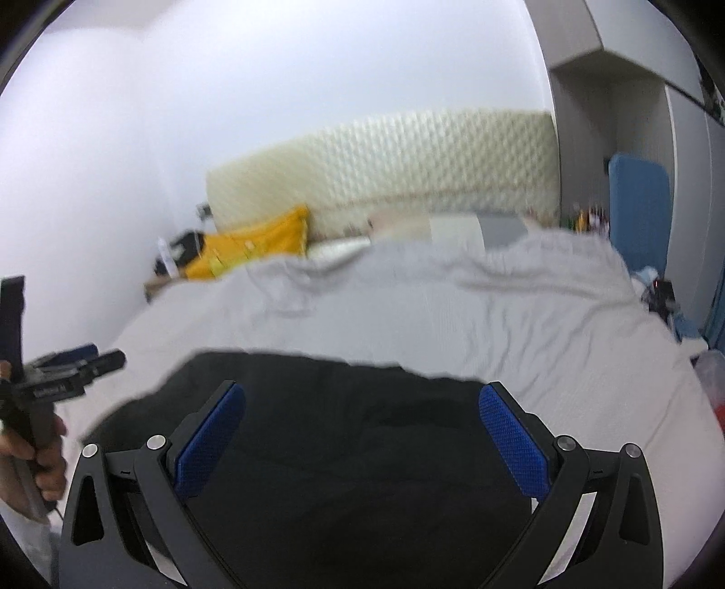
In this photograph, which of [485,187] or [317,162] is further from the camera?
[317,162]

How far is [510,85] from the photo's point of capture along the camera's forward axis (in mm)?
784

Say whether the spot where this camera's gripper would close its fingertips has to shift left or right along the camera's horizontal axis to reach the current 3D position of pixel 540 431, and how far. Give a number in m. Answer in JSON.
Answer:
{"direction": "right", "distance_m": 0.058}

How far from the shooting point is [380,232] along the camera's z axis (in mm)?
940

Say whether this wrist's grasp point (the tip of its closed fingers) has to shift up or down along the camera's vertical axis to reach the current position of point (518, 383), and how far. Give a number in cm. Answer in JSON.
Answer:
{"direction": "down", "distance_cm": 9.0}

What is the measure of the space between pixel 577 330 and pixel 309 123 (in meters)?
1.246

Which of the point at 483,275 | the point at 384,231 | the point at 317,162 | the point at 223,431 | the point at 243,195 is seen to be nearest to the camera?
the point at 223,431

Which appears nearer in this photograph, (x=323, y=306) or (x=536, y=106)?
(x=323, y=306)

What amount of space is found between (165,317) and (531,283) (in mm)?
1086

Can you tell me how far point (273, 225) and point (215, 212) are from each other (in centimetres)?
42.6

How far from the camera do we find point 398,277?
700mm

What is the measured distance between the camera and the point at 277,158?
109.7 centimetres

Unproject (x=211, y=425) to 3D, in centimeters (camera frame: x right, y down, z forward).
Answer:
(-5.2, 4.3, 8.1)

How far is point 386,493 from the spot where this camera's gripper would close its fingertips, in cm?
11.5

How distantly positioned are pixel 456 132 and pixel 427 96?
0.216 m

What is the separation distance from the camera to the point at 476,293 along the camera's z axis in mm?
586

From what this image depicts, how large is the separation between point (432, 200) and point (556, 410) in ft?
3.078

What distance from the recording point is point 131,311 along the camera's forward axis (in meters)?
1.157

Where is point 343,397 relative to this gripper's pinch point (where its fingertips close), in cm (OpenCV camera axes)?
(-1.8, 5.7, 13.3)

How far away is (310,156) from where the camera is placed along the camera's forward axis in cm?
107.4

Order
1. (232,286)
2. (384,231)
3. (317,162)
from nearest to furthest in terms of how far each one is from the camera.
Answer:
(232,286), (384,231), (317,162)

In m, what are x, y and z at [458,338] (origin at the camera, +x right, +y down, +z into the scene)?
(0.183, 0.068, 0.498)

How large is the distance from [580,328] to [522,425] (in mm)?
506

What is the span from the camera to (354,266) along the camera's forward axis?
2.498 ft

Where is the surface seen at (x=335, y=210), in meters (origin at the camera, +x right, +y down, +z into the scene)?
(-0.107, -0.395, 1.161)

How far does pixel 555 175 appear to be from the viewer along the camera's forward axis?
86.8cm

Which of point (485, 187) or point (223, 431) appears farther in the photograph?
point (485, 187)
